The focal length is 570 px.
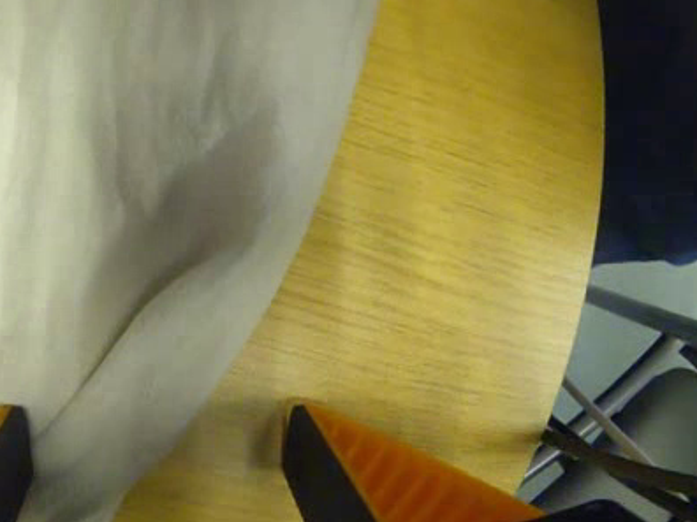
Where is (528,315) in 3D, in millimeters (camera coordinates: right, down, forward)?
(58, 20, 172)

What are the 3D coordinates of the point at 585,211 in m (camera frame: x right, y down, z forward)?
(0.081, -0.015, 0.179)

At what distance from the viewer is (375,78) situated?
0.503 feet

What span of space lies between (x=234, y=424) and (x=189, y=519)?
38 millimetres

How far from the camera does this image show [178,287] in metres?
0.14

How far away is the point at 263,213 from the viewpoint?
0.14m

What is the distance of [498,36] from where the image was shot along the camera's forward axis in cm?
16.7

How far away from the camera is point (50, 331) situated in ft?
0.42

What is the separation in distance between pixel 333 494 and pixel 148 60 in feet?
0.42

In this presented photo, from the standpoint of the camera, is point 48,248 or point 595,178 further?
point 595,178

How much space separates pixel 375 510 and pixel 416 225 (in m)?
0.09

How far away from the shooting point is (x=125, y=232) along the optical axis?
13.2 cm

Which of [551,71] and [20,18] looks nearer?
[20,18]

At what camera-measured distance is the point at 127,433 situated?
0.14 metres

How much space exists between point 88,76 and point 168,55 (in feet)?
0.07

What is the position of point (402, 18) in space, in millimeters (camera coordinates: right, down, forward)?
(21, -80, 156)

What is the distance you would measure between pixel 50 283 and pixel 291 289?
2.45 inches

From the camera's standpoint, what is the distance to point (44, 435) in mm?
128

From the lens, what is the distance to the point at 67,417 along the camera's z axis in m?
0.13

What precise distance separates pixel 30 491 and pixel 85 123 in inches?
4.61
